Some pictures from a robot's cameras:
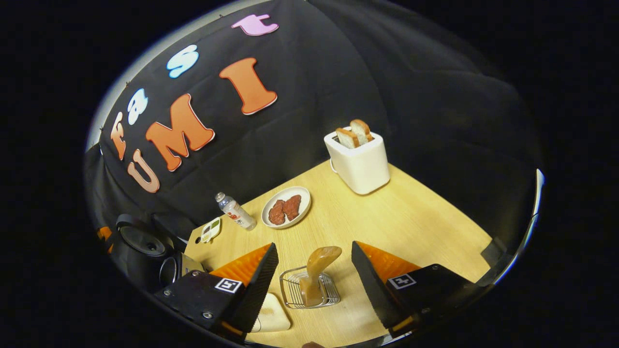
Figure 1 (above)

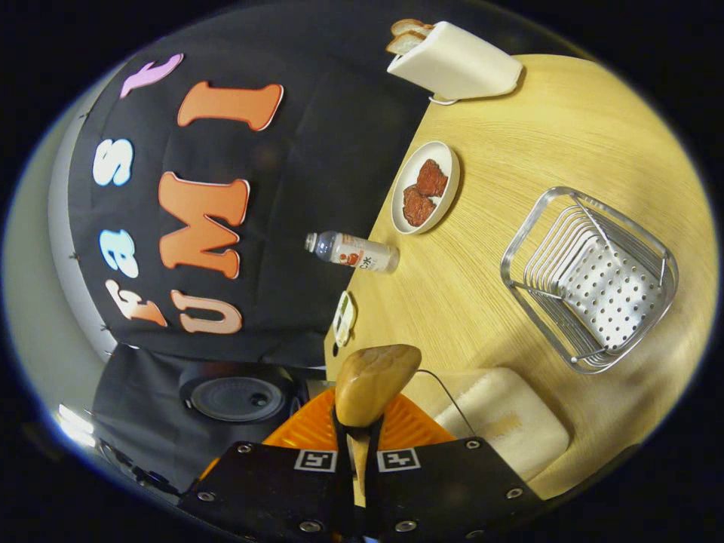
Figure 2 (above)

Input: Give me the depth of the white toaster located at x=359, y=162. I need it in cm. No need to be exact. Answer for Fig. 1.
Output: about 37 cm
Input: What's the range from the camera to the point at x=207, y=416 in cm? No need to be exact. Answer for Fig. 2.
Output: about 35 cm
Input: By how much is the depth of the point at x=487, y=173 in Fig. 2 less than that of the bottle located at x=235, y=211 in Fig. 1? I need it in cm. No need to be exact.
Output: 20 cm
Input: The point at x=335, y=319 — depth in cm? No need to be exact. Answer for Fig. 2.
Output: about 83 cm
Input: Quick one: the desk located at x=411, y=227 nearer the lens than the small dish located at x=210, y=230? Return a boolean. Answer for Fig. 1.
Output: true
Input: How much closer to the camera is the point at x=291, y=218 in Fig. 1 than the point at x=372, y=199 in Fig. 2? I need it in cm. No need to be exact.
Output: 20 cm
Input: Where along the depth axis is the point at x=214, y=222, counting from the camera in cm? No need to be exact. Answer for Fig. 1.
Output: about 68 cm
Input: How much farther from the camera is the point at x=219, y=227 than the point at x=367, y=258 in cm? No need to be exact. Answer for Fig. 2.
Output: about 16 cm
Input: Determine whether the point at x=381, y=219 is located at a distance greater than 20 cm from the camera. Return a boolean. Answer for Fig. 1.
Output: true
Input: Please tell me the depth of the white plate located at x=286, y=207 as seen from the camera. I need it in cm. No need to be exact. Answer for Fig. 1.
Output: about 54 cm
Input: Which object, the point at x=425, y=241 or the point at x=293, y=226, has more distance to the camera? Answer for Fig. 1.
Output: the point at x=293, y=226
